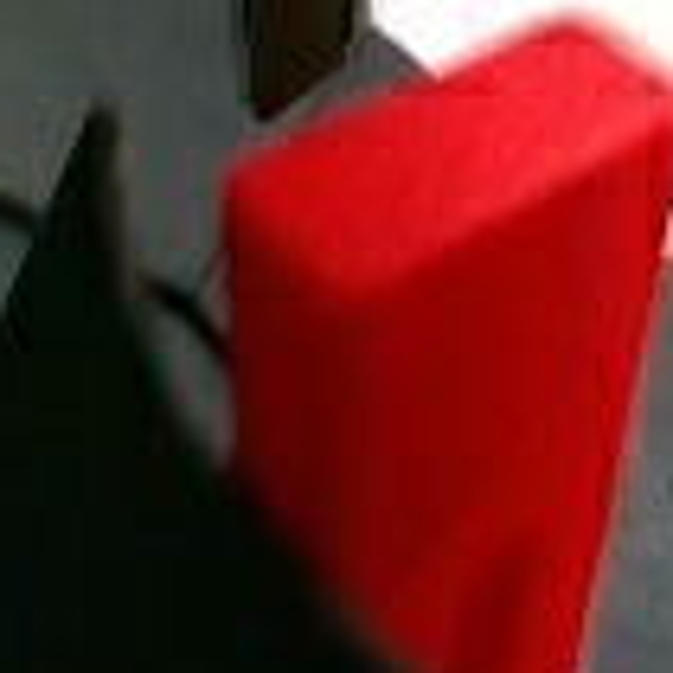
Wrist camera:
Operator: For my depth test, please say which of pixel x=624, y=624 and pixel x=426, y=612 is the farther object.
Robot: Pixel x=624, y=624 is farther.
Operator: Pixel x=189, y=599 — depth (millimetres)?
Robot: It's about 130 millimeters away.
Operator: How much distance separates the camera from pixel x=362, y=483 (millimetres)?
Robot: 121 millimeters.
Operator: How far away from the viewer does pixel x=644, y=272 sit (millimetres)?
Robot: Maybe 144 millimeters.
